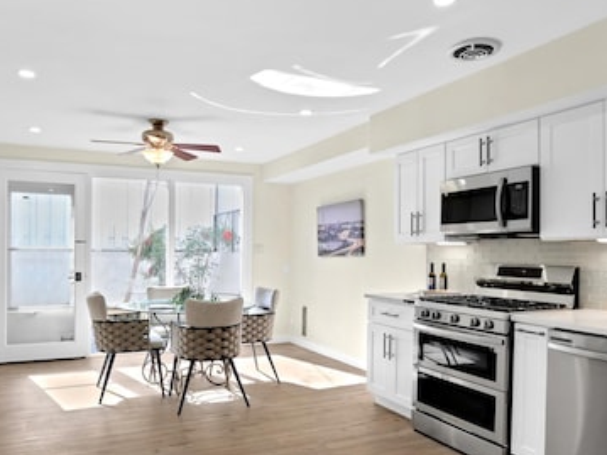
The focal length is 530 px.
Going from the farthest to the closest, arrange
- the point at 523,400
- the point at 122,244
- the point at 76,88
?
the point at 122,244 → the point at 76,88 → the point at 523,400

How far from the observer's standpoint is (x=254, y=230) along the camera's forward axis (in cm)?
730

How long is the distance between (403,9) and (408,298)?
7.04 ft

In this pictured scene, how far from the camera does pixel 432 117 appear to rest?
4.08 meters

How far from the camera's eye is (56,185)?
6.29 meters

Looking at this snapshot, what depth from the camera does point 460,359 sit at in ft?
11.5

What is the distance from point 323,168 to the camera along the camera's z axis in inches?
248

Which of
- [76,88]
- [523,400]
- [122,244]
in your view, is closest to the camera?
[523,400]

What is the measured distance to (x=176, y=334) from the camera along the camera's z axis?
4.41 metres

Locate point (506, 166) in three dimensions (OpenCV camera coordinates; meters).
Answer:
(1.39, -0.41, 3.67)

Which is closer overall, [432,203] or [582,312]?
[582,312]

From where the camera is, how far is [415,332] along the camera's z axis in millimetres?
3933

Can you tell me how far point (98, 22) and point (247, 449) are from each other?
9.03 ft

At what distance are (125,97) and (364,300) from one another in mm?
3245

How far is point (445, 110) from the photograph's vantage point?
3.95 metres

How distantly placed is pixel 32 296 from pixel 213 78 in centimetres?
391

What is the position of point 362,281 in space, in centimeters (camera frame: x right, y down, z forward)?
(66, 61, 589)

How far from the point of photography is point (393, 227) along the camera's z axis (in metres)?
5.41

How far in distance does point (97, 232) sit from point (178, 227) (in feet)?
3.33

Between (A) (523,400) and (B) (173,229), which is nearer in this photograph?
(A) (523,400)

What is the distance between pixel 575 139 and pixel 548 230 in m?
0.57

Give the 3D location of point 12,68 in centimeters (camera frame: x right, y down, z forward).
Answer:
(-202, -109, 366)
